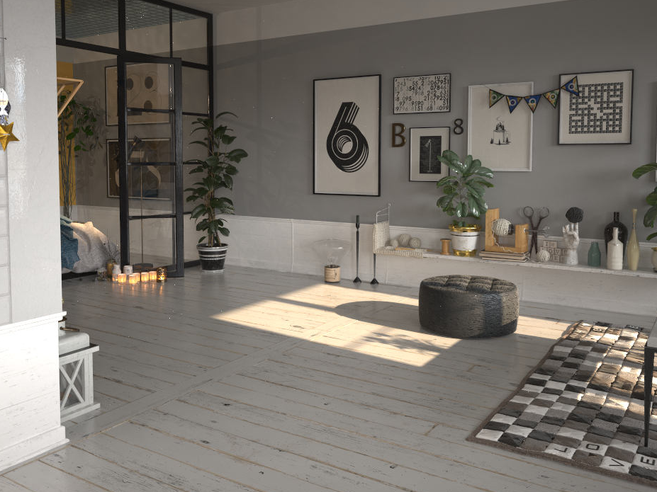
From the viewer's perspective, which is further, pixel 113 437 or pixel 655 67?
pixel 655 67

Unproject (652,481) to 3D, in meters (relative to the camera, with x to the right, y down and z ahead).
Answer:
(1.26, 0.91, 2.54)

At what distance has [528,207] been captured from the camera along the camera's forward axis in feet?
18.4

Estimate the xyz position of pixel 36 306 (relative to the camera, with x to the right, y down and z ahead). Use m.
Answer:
(-1.24, 0.26, 2.67)

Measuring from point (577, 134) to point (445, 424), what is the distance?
10.7ft

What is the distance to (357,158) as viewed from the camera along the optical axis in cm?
646

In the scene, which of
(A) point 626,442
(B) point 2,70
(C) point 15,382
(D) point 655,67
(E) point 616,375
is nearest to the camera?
(B) point 2,70

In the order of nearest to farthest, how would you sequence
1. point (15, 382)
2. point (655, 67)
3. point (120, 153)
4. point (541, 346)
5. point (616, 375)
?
point (15, 382), point (616, 375), point (541, 346), point (655, 67), point (120, 153)

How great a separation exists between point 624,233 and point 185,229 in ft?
15.1

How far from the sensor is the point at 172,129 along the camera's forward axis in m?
6.45

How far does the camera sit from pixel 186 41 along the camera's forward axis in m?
6.99

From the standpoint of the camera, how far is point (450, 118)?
5895 millimetres

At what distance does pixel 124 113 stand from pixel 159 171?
69 centimetres

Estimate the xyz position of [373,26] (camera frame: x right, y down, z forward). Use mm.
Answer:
(453, -2222, 6203)

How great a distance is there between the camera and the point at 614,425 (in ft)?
9.96

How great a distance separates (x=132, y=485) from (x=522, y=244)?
393cm

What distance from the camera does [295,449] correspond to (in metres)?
2.82

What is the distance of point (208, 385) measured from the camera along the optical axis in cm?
357

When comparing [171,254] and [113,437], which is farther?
[171,254]

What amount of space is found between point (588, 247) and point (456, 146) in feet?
4.84

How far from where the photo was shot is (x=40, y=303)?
2681mm

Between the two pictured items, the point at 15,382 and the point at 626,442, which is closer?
the point at 15,382

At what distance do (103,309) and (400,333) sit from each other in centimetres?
252
